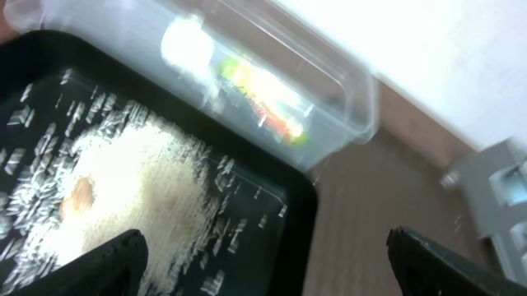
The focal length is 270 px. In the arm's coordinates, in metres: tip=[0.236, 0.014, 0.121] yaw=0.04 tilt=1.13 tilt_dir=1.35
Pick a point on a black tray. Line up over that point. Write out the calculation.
Black tray: pixel (44, 53)
Spot straight below the gripper: (174, 287)
Error right in the image ~ -0.142 m
Error up in the image ~ 0.162 m
Image right, in the arm's axes = (cos(yaw), sin(yaw)) = (cos(0.04), sin(0.04)) = (0.999, 0.040)
Image up, in the arm's axes = (-sin(yaw), cos(yaw)) = (-0.040, 0.999)
Move = error right * image right + error up * image up = -0.142 * (0.999, 0.040) + 0.162 * (-0.040, 0.999) = (-0.148, 0.156) m
New position = tip + move = (0.236, 0.014) + (-0.148, 0.156) = (0.088, 0.170) m
Distance to move = sqrt((-0.148)**2 + 0.156**2) = 0.215 m
Lined up before the move (within 0.02 m)? 0.215 >= 0.02, so no
